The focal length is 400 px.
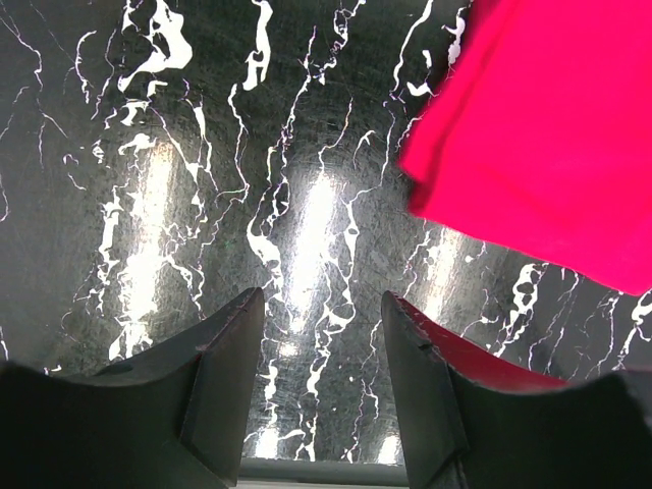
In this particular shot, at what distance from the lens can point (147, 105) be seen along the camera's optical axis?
240 millimetres

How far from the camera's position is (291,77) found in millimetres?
252

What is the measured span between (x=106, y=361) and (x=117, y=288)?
0.182ft

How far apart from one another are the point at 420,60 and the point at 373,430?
0.954ft

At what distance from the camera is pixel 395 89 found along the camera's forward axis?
0.266 meters

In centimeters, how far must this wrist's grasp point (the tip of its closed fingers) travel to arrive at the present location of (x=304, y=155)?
14.3

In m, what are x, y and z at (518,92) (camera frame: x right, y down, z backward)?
(0.129, -0.106, -0.266)

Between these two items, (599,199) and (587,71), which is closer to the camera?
(587,71)

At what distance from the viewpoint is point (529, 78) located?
265mm

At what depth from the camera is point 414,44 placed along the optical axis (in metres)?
0.260

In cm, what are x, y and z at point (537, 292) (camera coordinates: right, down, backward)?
(17.6, 3.8, -33.1)

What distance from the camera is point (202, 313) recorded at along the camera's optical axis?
0.281 m

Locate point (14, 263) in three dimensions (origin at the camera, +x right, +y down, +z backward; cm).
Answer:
(-19.9, 1.0, -24.9)

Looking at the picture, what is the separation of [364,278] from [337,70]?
145 mm

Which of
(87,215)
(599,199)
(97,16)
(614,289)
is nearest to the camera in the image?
(97,16)

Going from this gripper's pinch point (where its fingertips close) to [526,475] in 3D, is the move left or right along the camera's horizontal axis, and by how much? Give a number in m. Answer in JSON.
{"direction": "right", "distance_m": 0.028}

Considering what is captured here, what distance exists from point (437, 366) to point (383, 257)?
0.712ft

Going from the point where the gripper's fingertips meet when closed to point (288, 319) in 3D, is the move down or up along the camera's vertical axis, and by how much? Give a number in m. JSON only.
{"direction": "down", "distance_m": 0.034}

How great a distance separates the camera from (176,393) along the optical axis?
65 millimetres

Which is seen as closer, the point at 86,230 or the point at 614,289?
the point at 86,230

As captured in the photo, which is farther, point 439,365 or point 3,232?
point 3,232

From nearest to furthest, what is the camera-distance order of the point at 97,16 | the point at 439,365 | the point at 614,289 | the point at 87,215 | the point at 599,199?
the point at 439,365 → the point at 97,16 → the point at 87,215 → the point at 599,199 → the point at 614,289

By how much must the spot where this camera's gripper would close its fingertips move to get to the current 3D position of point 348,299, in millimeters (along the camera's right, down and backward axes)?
(18, 19, -151)

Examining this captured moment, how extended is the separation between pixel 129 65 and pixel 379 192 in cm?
17.6

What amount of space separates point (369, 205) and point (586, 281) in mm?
209

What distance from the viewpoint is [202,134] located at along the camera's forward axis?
251 mm

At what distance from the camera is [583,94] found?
27.3 centimetres
